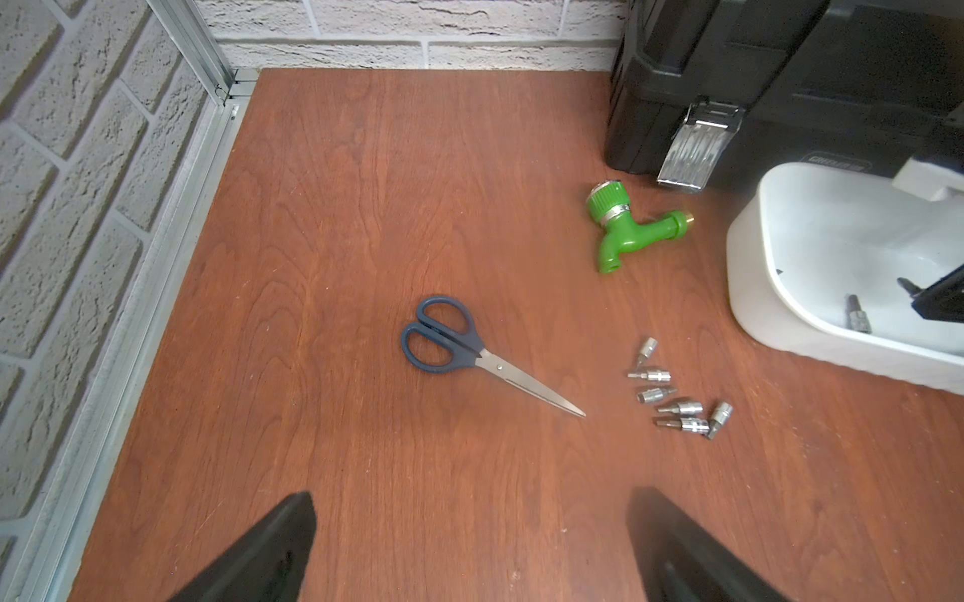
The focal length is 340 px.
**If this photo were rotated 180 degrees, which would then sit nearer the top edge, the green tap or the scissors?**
the scissors

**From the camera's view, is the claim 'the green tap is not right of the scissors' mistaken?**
yes

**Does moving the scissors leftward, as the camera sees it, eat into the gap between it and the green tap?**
no

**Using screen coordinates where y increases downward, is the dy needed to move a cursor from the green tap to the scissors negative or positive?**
positive

